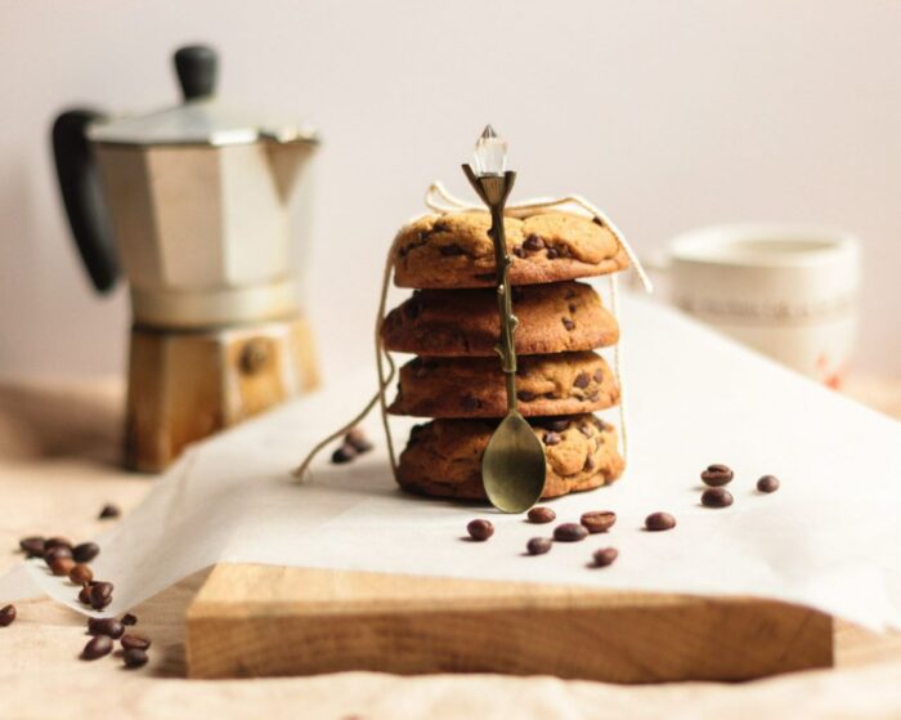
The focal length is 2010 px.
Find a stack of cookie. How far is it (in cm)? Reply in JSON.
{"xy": [475, 363], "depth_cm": 66.5}
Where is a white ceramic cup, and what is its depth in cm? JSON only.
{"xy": [772, 290], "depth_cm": 89.9}
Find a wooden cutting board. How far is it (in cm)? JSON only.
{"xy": [485, 626], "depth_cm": 57.9}
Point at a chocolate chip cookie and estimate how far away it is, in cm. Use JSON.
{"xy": [482, 321], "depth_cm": 65.3}
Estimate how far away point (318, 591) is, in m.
0.592
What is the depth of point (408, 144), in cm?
102.5
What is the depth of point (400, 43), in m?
1.011
